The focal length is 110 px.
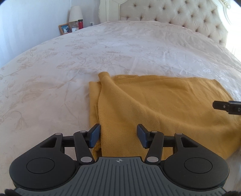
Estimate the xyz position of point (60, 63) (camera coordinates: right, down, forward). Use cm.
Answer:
(-20.0, -13.1, 32.8)

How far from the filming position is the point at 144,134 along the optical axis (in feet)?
0.339

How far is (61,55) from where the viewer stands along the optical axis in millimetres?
378

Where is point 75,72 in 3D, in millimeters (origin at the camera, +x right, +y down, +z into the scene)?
(-116, -77, 277)

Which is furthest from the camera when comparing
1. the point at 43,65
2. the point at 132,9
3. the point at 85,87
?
the point at 132,9

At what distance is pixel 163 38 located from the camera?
65.9cm

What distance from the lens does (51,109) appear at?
191mm

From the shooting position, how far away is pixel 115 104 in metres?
0.174

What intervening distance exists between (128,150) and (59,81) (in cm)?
23.4

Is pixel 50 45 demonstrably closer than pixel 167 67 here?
No

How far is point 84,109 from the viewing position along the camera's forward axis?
194mm

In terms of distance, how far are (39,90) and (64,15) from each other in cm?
155.0

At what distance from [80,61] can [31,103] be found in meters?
0.198

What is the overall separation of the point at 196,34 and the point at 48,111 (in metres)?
1.102

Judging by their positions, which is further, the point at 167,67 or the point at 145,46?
the point at 145,46

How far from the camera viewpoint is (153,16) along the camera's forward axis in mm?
881

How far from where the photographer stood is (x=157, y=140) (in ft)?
0.278
